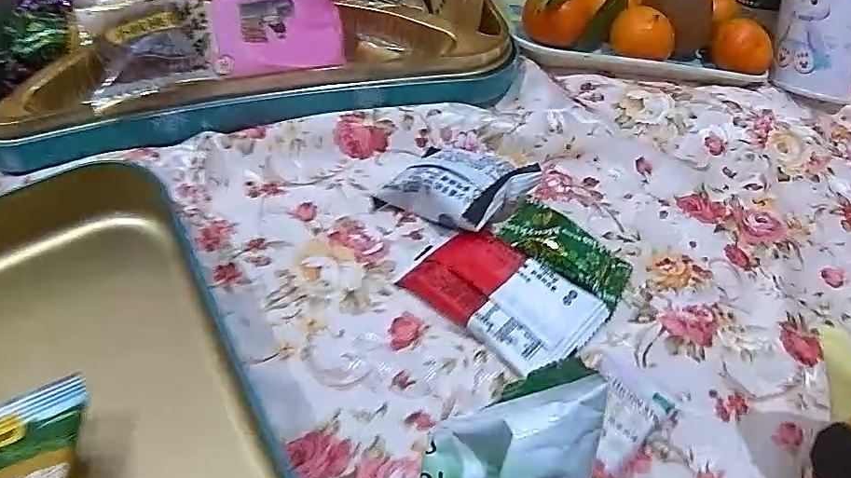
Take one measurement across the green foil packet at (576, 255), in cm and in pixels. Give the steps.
Real size ≈ 5.9 cm
Edges: (510, 215), (627, 286)
Apparent size = sqrt((627 - 510)^2 + (286 - 215)^2) = 137 px
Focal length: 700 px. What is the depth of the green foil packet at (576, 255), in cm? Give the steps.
Distance from the camera = focal length * real size / apparent size = 700 * 5.9 / 137 = 30.1 cm
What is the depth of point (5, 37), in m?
0.300
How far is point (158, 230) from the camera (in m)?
0.272
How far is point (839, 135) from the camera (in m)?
0.411
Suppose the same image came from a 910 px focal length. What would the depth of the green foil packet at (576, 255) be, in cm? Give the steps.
Distance from the camera = focal length * real size / apparent size = 910 * 5.9 / 137 = 39.2 cm
